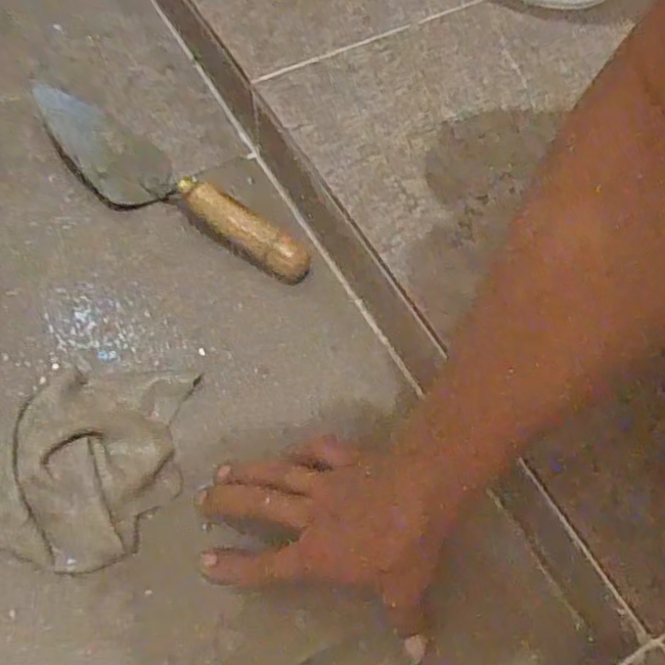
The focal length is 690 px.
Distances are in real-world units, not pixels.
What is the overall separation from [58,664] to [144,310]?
0.264 meters

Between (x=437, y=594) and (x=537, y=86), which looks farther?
(x=537, y=86)

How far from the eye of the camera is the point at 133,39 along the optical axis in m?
0.708

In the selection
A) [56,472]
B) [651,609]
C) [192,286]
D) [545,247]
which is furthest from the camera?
[192,286]

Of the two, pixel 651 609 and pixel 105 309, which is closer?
pixel 651 609

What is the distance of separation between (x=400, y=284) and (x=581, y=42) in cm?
32.9

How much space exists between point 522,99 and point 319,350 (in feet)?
0.925

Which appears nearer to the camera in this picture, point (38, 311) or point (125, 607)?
point (125, 607)

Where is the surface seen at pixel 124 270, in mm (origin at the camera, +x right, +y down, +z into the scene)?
(-178, -53, 590)

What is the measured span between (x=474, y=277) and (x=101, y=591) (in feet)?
1.131

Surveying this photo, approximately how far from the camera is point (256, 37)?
603 mm

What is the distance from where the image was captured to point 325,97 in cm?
58.2

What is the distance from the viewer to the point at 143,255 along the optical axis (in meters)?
0.598

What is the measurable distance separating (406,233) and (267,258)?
12.8 centimetres

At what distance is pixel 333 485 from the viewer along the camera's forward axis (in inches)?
18.66

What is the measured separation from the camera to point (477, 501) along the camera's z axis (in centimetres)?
48.2

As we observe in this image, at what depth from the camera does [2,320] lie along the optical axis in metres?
0.562

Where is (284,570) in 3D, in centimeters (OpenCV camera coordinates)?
(-3.2, 16.3, 47.5)

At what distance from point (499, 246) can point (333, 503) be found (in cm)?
22.8

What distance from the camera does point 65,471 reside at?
0.474m

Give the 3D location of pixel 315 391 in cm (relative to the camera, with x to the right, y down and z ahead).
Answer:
(-1.4, 4.8, 56.1)

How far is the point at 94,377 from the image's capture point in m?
0.539

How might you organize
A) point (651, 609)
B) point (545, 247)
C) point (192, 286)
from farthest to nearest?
1. point (192, 286)
2. point (545, 247)
3. point (651, 609)
